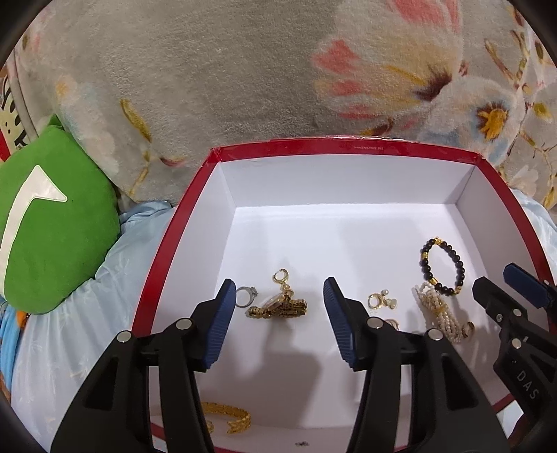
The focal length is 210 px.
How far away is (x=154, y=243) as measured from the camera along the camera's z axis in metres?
0.227

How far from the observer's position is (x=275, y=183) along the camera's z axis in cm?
24.1

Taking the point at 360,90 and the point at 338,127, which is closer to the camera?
the point at 360,90

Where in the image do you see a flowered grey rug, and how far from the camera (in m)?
(243, 70), 0.174 m

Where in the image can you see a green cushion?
(52,227)

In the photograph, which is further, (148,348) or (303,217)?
(303,217)

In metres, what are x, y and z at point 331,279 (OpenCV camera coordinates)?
(0.029, 0.029, 0.113)

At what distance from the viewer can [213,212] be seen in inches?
8.32

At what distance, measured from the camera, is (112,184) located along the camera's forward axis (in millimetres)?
280

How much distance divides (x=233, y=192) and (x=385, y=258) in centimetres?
18.9

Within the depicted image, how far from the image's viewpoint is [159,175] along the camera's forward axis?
0.913 feet

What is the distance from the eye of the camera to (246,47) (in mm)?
153

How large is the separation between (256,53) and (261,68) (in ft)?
0.060

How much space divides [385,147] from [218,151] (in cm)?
17.6

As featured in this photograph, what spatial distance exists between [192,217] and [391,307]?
195mm

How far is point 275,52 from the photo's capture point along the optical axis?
157 mm

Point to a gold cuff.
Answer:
(226, 416)

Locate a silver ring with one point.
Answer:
(245, 294)

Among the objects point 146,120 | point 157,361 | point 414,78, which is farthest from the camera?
point 146,120

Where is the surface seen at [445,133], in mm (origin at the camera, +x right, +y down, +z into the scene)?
(223, -124, 200)

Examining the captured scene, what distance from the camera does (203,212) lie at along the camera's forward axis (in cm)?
19.0
